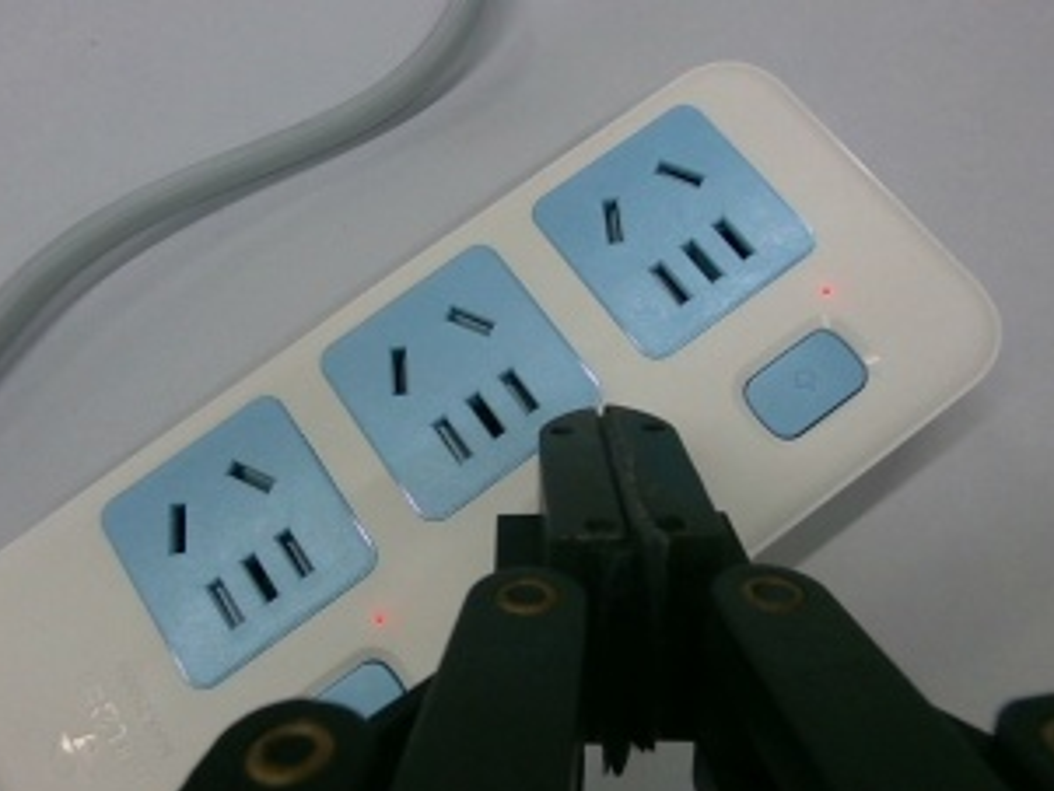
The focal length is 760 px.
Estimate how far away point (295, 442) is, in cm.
11.9
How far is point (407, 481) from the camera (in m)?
0.116
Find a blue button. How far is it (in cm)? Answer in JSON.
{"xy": [810, 379], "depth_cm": 11.5}
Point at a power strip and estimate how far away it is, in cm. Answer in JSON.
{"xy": [702, 281], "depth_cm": 12.1}
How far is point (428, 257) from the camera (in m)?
0.126
